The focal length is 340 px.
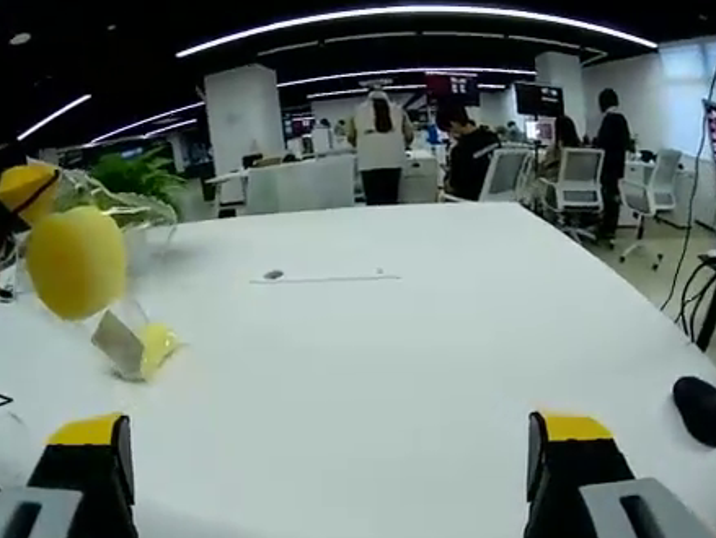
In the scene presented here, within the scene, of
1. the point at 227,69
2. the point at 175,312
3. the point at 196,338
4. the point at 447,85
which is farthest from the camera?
the point at 227,69

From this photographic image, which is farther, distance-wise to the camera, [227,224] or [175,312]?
[227,224]

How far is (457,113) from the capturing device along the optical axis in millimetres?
2003

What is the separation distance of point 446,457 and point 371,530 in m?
0.092

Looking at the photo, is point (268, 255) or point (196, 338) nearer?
point (196, 338)

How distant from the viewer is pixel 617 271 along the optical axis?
6.586 feet

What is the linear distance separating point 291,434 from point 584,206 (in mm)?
2783

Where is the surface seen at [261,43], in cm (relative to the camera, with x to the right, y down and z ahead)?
(-130.4, -323.7, 400.1)

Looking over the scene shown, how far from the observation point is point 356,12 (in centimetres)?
311.4

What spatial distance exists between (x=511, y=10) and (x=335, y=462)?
4443 mm

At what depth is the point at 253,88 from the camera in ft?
14.753

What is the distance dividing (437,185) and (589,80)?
378.4cm

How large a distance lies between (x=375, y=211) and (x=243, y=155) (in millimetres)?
4363

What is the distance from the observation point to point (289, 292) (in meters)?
0.586

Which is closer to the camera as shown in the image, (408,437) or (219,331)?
(408,437)

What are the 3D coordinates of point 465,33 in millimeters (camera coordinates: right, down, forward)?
(1581, -3277, 3826)

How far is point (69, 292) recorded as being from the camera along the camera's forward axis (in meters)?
0.156

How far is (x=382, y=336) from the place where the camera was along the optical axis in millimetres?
441

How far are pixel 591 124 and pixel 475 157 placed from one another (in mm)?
4004

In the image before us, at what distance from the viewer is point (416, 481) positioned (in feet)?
0.779

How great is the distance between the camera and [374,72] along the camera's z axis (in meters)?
4.939

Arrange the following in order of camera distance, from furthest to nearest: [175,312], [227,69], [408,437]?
[227,69] → [175,312] → [408,437]

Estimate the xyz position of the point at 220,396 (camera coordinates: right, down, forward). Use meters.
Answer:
(-0.152, 0.145, 0.346)
